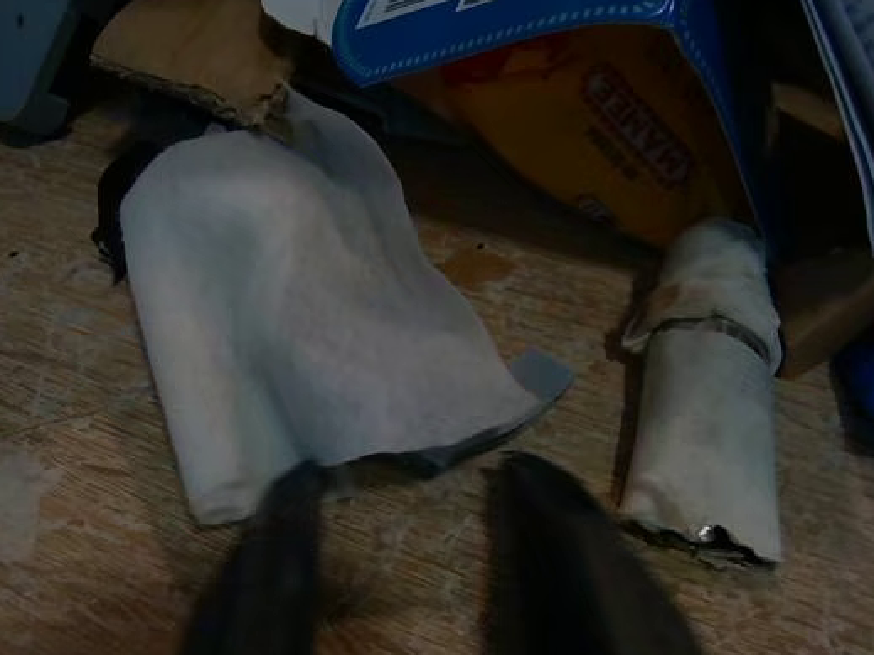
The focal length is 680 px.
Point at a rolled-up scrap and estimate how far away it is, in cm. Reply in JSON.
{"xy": [701, 389], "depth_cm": 12.8}
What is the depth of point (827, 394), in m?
0.148
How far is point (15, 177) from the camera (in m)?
0.202
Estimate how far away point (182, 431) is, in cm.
11.8
